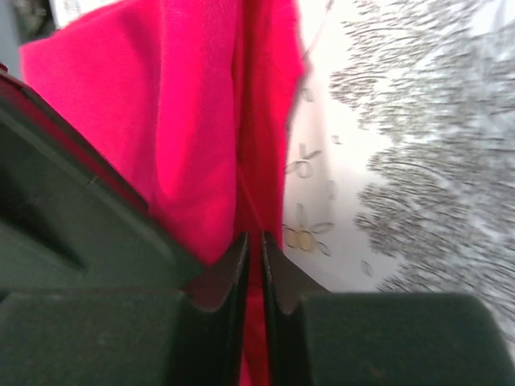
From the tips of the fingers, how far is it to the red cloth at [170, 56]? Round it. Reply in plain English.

It measures 3in.

